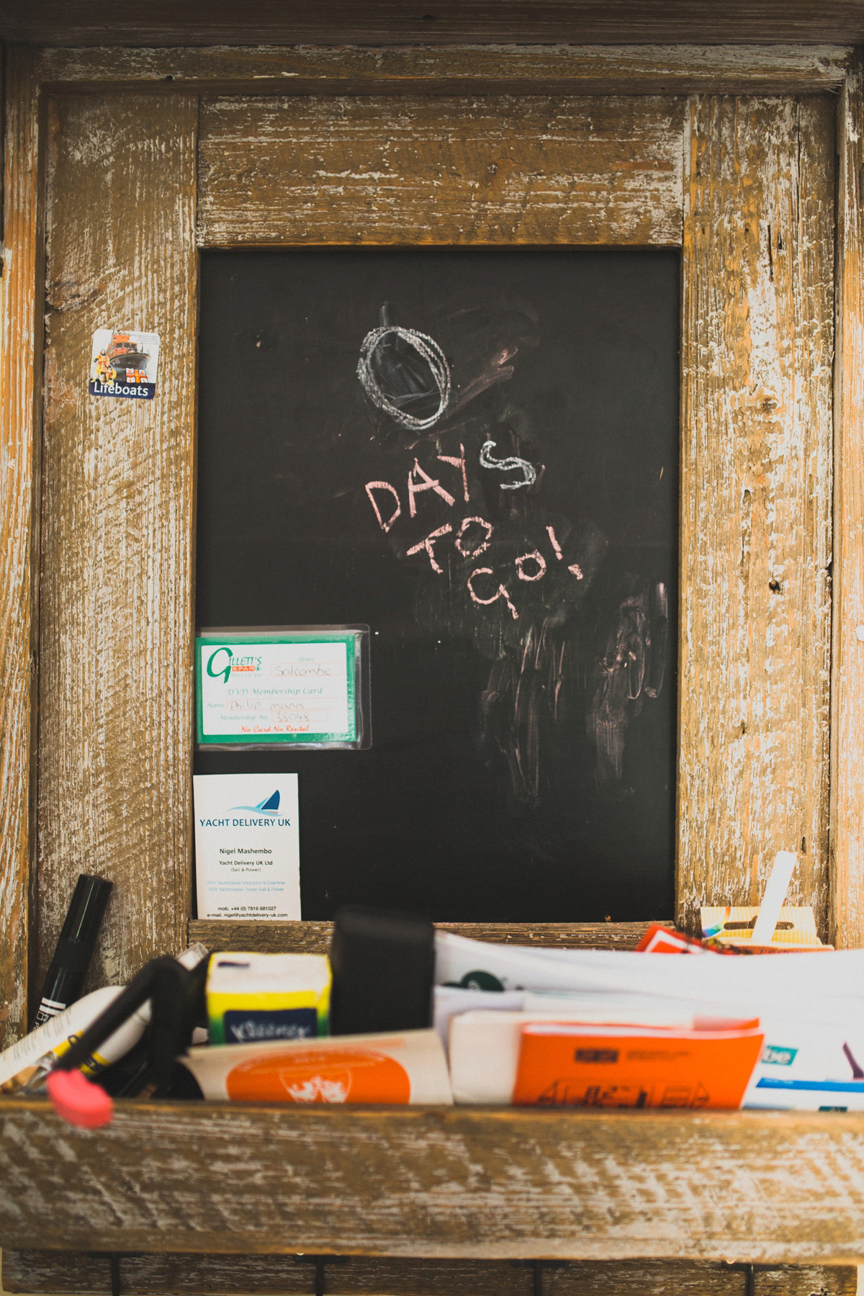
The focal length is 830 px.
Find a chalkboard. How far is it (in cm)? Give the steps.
Pixel: (459, 560)
Opposite edges: (397, 249), (531, 918)
Size in pixels = √((531 - 397)² + (918 - 249)²) = 682 px
Real size ≈ 39.8 cm
Depth = focal length × real size / size in pixels = 830 × 39.8 / 682 = 48.4 cm
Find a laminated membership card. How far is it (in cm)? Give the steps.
Pixel: (276, 688)
Opposite edges: (196, 688), (356, 687)
Size in pixels = √((356 - 196)² + (688 - 687)²) = 160 px
Real size ≈ 9.3 cm
Depth = focal length × real size / size in pixels = 830 × 9.3 / 160 = 48.2 cm
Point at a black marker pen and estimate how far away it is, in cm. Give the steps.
Pixel: (74, 947)
Opposite edges: (34, 1029), (99, 878)
Size in pixels = √((99 - 34)² + (1029 - 878)²) = 164 px
Real size ≈ 9.1 cm
Depth = focal length × real size / size in pixels = 830 × 9.1 / 164 = 46.1 cm
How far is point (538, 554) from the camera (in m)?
0.483
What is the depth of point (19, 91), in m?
0.473
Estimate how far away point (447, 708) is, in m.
0.486
